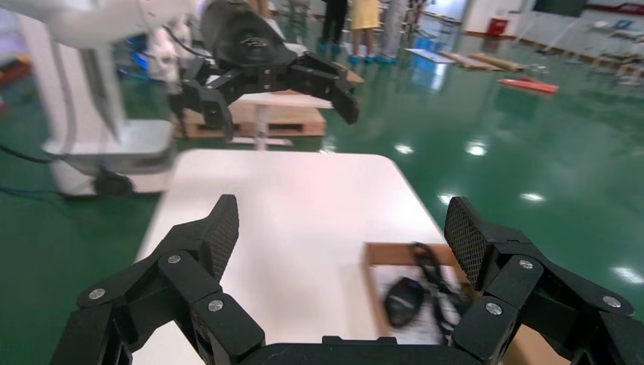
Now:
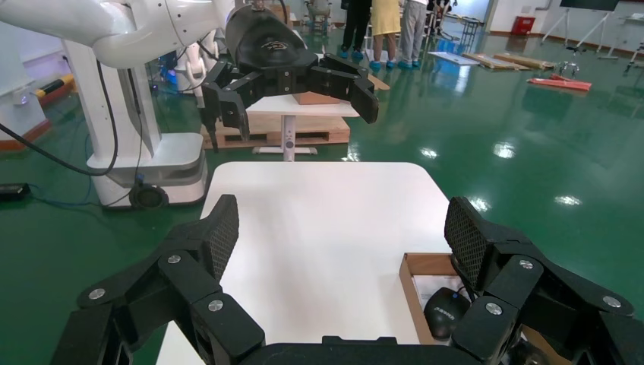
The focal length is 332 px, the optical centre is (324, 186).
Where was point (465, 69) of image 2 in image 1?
[441, 67]
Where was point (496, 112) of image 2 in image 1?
[469, 110]
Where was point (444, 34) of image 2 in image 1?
[422, 32]
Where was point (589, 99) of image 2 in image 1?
[555, 101]
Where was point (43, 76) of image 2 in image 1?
[1, 54]
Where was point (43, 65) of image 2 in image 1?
[1, 42]
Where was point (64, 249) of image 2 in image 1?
[18, 239]
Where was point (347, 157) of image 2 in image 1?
[322, 149]
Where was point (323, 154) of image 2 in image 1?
[298, 146]
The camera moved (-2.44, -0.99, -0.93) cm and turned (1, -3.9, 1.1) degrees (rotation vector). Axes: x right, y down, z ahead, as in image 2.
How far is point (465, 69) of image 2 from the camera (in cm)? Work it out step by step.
In image 1: (441, 67)
Lens distortion: small
With the camera's turn undone = (441, 67) rotated by (-1, 3.9, -1.1) degrees = (464, 68)
Disparity in x = 464 - 465 = -1 px, too small to triangulate
Estimated depth ~ 443.8 cm
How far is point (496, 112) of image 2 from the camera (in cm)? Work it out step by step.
In image 1: (469, 110)
Lens distortion: small
With the camera's turn undone = (469, 110) rotated by (-1, 3.9, -1.1) degrees = (495, 111)
Disparity in x = 495 - 496 = -1 px, too small to triangulate
Estimated depth ~ 322.1 cm
